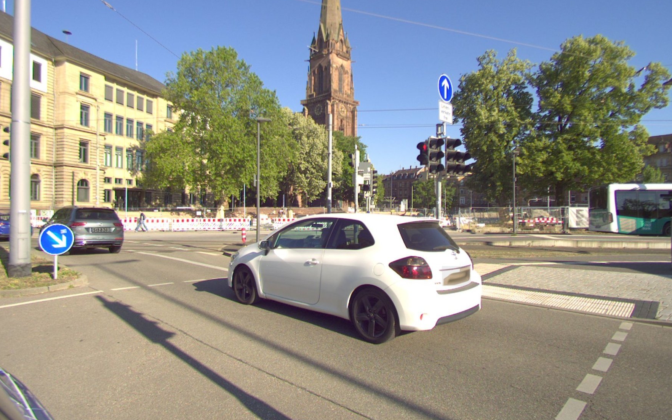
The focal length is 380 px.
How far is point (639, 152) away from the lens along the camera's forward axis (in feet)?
133

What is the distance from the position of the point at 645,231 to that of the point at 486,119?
21.6 m

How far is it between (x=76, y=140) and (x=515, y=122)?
51.7 meters

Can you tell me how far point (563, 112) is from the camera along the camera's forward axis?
45212mm

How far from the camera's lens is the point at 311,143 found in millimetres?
51812

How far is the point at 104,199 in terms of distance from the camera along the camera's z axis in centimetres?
5037

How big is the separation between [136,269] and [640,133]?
52.8 meters

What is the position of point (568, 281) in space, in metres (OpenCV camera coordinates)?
(4.89, 1.46, 8.25)

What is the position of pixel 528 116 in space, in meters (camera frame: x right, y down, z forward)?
(23.46, -11.13, 47.19)

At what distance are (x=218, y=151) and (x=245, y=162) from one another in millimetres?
3273

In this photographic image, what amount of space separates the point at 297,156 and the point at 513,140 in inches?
1020

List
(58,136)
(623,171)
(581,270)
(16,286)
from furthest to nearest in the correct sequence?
(58,136) → (623,171) → (581,270) → (16,286)

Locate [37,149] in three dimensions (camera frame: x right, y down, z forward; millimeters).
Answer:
(-35084, -6962, 43217)

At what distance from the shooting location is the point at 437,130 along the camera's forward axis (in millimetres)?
8644

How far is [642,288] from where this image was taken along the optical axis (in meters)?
7.44

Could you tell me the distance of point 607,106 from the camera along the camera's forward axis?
131 ft

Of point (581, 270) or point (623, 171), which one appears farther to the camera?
point (623, 171)

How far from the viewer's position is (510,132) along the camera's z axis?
1687 inches

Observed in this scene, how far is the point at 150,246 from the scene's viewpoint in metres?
17.3

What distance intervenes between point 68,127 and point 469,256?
176ft

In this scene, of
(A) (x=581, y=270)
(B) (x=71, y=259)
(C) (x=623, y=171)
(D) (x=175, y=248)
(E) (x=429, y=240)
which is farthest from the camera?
(C) (x=623, y=171)

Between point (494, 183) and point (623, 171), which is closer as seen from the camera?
point (623, 171)

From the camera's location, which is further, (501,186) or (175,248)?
(501,186)
